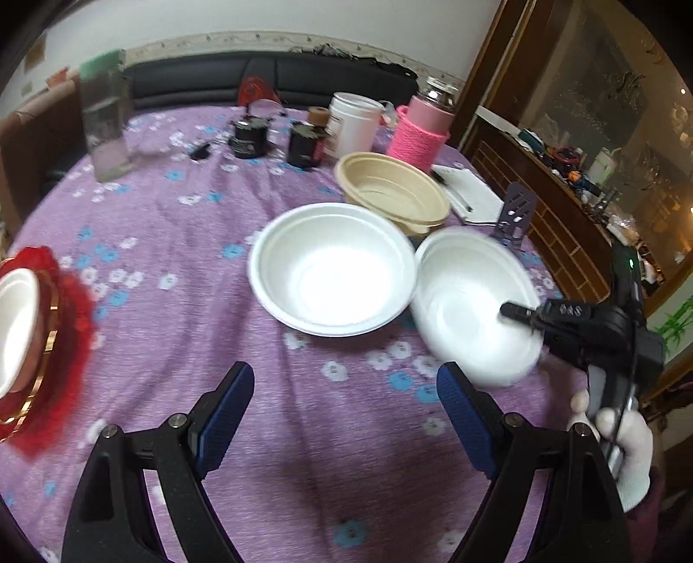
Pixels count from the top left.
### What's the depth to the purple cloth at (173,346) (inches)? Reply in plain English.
Depth: 6.9 in.

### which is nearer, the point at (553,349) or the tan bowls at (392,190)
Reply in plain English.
The point at (553,349).

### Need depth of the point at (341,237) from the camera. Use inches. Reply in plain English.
Roughly 10.2 in.

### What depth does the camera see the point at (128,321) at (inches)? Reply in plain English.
Roughly 6.8 in.

